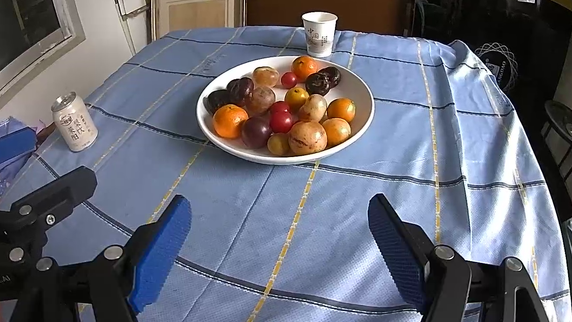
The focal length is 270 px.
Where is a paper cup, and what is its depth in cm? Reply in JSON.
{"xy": [319, 25], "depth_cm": 50.9}
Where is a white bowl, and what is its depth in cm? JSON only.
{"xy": [353, 88], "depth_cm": 42.2}
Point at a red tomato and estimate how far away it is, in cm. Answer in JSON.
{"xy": [280, 121], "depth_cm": 34.0}
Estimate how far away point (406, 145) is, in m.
0.349
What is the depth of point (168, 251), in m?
0.089
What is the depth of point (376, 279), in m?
0.215
